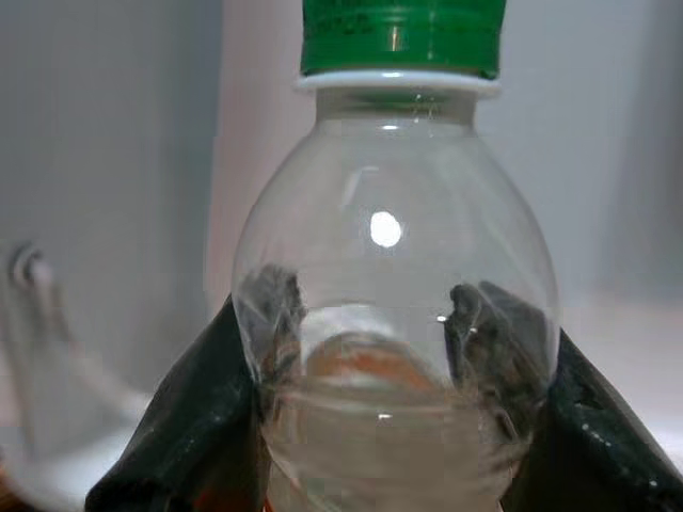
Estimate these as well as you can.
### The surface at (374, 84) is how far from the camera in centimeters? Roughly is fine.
Maybe 6 centimetres.

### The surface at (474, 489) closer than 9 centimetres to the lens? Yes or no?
yes

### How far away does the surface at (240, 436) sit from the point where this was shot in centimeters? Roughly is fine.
The camera is 6 centimetres from the surface at (240, 436).

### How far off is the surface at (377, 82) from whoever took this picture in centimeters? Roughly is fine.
6 centimetres.

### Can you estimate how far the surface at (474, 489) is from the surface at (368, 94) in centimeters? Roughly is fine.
6 centimetres

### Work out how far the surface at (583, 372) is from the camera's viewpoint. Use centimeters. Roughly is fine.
6 centimetres, roughly.

